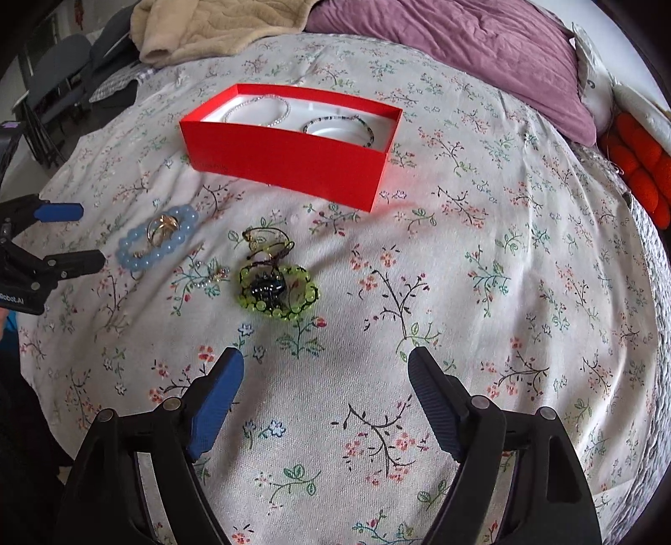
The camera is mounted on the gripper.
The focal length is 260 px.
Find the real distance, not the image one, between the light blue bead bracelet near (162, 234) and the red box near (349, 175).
Approx. 157mm
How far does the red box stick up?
Approx. 53mm
